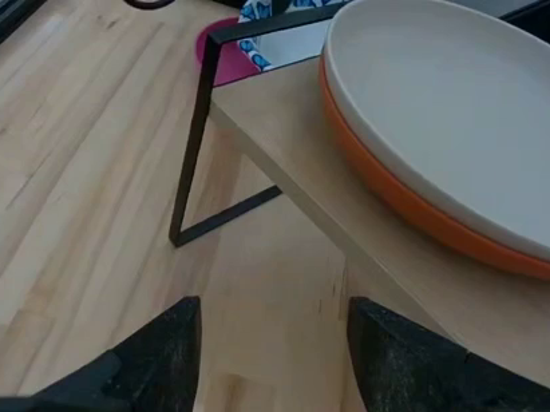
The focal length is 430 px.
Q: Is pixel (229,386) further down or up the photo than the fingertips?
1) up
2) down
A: 2) down
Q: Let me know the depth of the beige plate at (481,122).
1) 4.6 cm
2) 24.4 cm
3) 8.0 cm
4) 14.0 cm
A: 2) 24.4 cm
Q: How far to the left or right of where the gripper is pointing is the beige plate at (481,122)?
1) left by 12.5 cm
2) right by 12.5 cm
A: 2) right by 12.5 cm
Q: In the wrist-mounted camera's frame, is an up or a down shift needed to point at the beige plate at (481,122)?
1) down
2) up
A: 2) up
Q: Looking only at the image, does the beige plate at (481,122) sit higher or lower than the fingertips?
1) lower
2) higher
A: 2) higher
